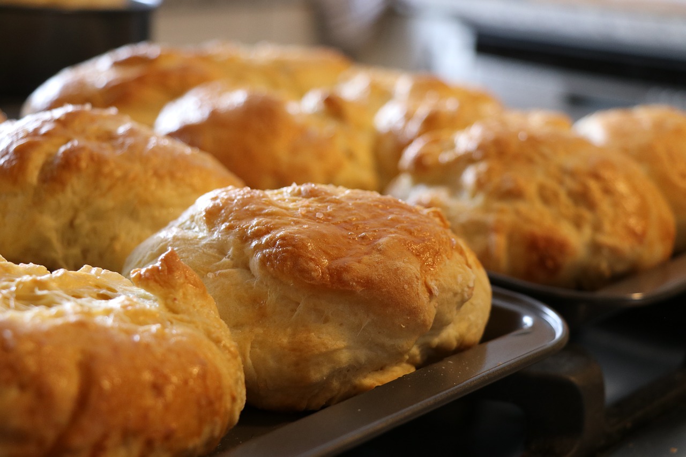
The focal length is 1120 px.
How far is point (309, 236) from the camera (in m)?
0.35
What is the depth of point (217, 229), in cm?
35.7
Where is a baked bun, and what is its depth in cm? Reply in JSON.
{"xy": [327, 285], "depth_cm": 33.4}
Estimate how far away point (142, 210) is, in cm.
38.4
